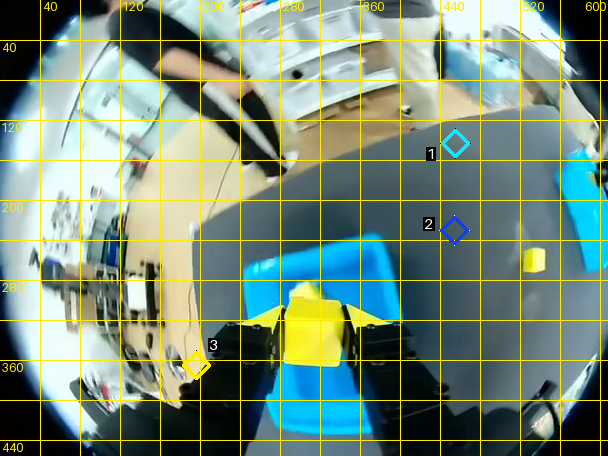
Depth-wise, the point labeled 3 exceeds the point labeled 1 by 37 inches.
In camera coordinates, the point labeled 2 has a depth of 9 inches.
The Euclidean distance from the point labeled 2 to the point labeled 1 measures 6 inches.
